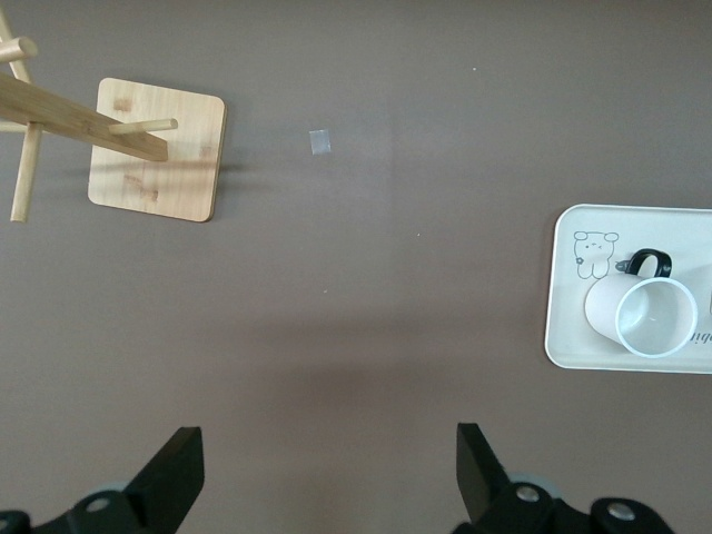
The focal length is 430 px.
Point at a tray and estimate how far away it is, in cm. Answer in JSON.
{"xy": [621, 230], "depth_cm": 56.5}
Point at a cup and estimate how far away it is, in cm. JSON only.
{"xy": [646, 314], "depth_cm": 57.6}
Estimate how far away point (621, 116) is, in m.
0.55
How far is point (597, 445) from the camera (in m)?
0.59
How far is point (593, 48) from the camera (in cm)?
54.1
